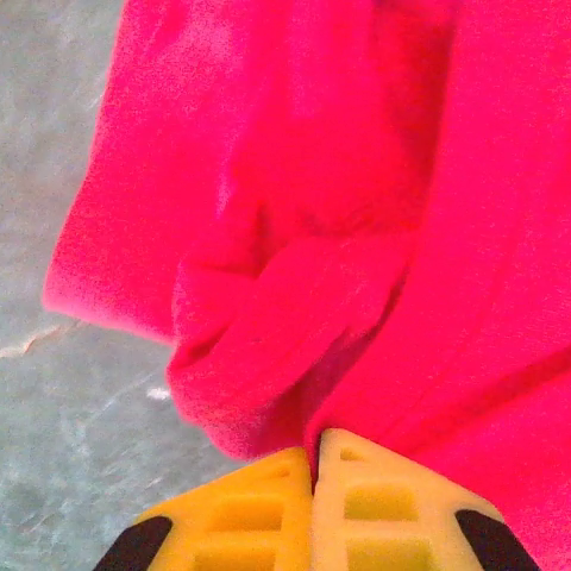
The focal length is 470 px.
How far across, left or right, is the red t-shirt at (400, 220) from the jaws, in mm?
=> Right 28 millimetres
Up or down from the gripper's aim in the wrist cam: how far to the red t-shirt, in mm?
=> Up 25 millimetres
how far do the fingers have to go forward to get to the red t-shirt
Report lengths in mm.
=> 78 millimetres
